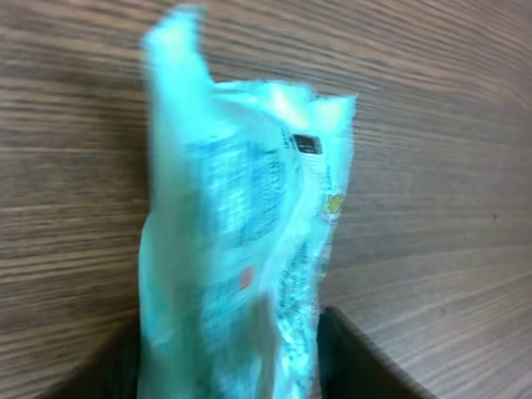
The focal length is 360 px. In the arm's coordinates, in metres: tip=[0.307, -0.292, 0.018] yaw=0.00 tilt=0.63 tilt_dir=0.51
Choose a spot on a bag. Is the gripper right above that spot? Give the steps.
Bag: at (251, 142)
Spot straight below the gripper: (190, 289)
Offset right in the image ≈ 0.007 m
Offset up in the image ≈ 0.049 m
Image right, in the arm's axes = (cos(yaw), sin(yaw)) = (cos(0.00), sin(0.00)) = (1.000, 0.000)
Image up, in the arm's axes = (-sin(yaw), cos(yaw)) = (0.000, 1.000)
Move = offset right × image right + offset up × image up = 0.007 × (1.000, 0.000) + 0.049 × (0.000, 1.000) = (0.007, 0.049) m
Target = tip + move = (0.307, -0.292) + (0.007, 0.049) = (0.314, -0.243) m
Length of the move = √(0.007² + 0.049²) = 0.049 m
Lined up (within 0.02 m)? 0.049 ≥ 0.02, so no
